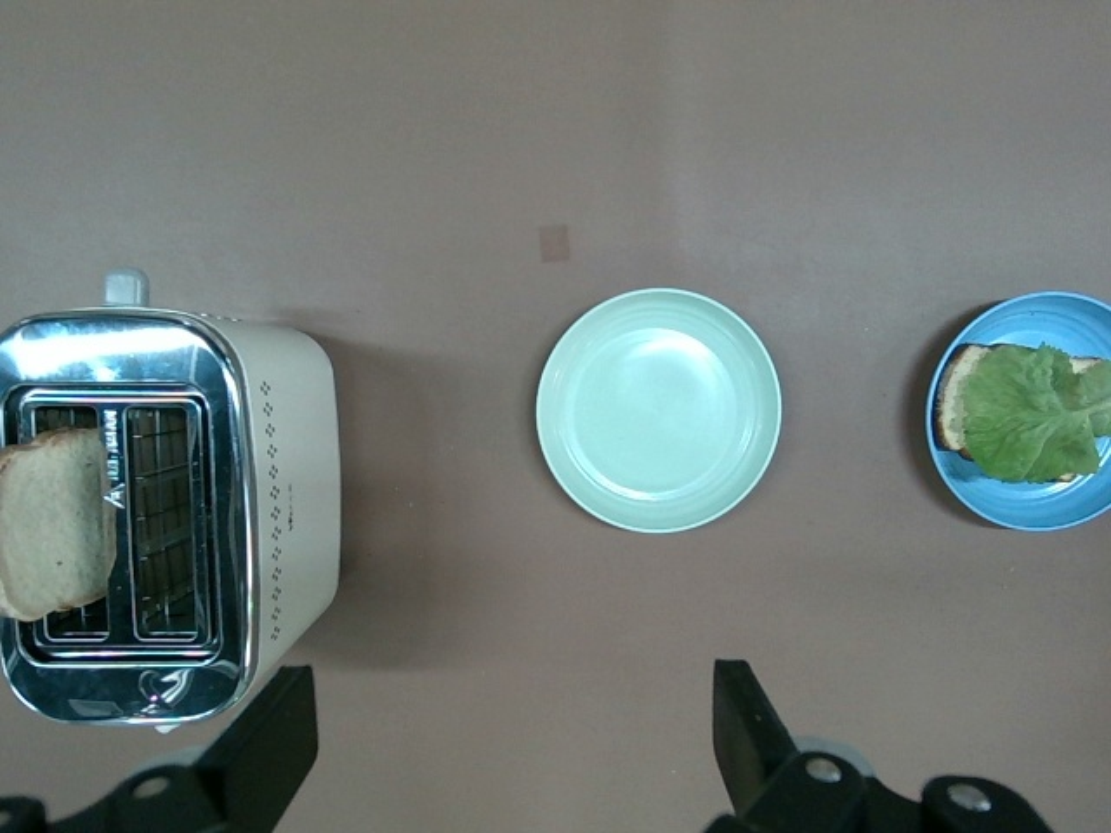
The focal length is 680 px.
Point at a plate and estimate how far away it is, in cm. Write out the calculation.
Position in the image: (657, 398)
Endpoints: (537, 410), (780, 410)
Size in the image = 780 − 537 = 243 px
Real size ≈ 20.0 cm
Depth = focal length × real size / size in the image = 680 × 20.0 / 243 = 56.0 cm
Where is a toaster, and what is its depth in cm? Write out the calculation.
Position in the image: (210, 408)
Endpoints: (170, 311), (170, 726)
Size in the image = 726 − 311 = 415 px
Real size ≈ 24.7 cm
Depth = focal length × real size / size in the image = 680 × 24.7 / 415 = 40.5 cm
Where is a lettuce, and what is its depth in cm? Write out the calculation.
Position in the image: (1035, 415)
Endpoints: (1037, 349), (1037, 481)
Size in the image = 481 − 349 = 132 px
Real size ≈ 10.7 cm
Depth = focal length × real size / size in the image = 680 × 10.7 / 132 = 55.1 cm
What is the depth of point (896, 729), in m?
0.596
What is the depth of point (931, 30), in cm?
54.7
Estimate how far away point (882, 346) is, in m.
0.568
